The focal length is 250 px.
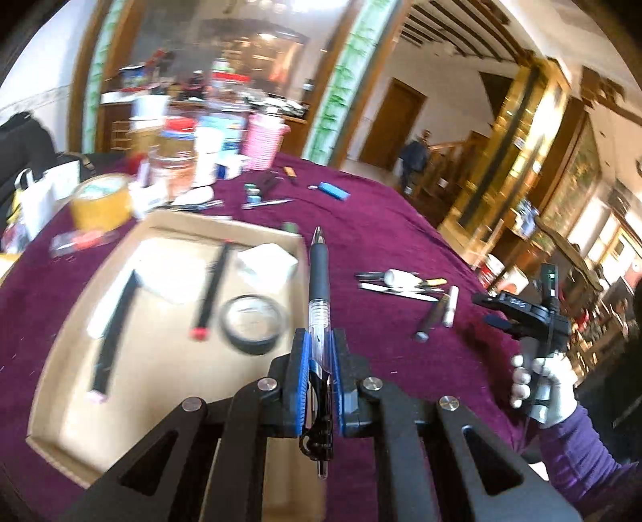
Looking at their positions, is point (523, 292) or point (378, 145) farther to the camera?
point (378, 145)

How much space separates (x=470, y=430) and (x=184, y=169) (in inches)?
16.94

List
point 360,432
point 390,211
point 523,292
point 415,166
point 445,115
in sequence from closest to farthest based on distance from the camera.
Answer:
1. point 360,432
2. point 390,211
3. point 523,292
4. point 415,166
5. point 445,115

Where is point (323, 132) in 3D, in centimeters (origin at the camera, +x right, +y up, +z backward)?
(2.5, 84.3, -134.9)

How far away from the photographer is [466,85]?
11.763ft

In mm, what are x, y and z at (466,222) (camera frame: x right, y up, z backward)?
(1409, 457, -2040)

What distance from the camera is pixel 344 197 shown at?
59.5 centimetres

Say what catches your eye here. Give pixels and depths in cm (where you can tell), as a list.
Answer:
- pink cup (263, 141): 51.9 cm
- yellow tape roll (102, 201)
- cardboard box (60, 361)
- black grip (319, 281): 14.1 cm
- blue lighter (333, 191): 59.3 cm

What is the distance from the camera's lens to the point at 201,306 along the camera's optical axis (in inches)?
8.42

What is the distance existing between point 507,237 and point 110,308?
9.753 ft

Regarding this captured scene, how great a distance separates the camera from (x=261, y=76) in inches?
40.58

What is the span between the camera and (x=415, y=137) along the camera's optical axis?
4.519 meters

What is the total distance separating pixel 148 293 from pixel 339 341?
0.705ft

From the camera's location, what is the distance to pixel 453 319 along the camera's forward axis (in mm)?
367

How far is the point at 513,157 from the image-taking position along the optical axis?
1.500 m

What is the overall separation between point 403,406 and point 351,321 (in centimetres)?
23.2

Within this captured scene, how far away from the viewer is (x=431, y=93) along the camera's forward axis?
12.695 feet

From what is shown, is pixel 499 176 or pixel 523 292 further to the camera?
pixel 499 176
